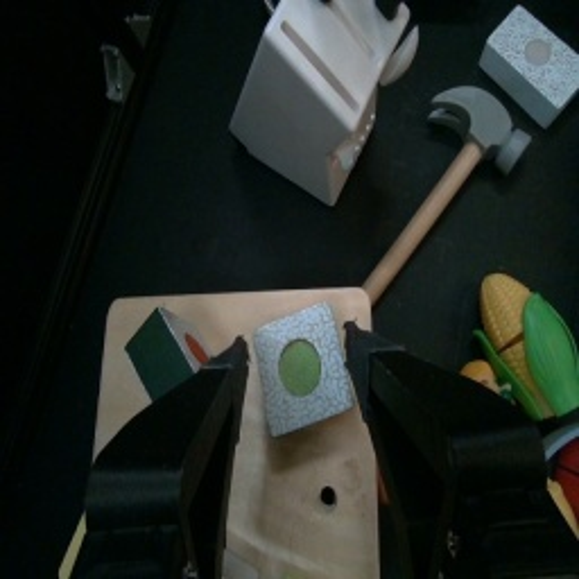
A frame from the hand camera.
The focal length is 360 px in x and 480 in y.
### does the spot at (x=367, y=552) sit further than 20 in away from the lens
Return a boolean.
false

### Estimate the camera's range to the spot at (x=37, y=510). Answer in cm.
28.2 cm

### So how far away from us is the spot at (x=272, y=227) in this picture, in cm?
29.1 cm

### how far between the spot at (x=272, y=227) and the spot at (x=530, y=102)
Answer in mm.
210 mm

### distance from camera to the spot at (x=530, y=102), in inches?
10.5 in

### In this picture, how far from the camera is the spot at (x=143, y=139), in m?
0.328 m

